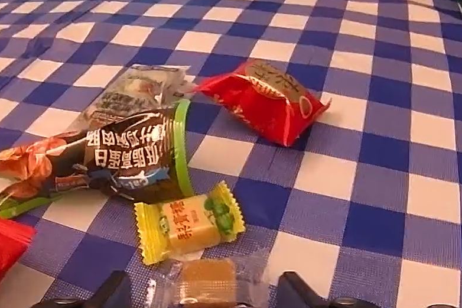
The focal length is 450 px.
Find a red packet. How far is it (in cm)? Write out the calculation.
Location: (262, 100)
Edges: (228, 73), (307, 128)
Apparent span = sqrt((307 - 228)^2 + (128 - 73)^2) = 96 px
Physical span: about 5.0 cm
Depth = focal length * physical span / apparent span = 450 * 5.0 / 96 = 23.4 cm
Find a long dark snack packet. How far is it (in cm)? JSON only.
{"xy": [99, 159], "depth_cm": 19.7}
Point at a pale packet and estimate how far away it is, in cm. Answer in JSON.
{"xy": [134, 88], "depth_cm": 24.8}
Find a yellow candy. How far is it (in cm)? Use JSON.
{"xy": [188, 227], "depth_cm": 18.4}
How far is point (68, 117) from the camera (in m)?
0.268
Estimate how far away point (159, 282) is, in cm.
17.2
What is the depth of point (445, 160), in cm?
21.1
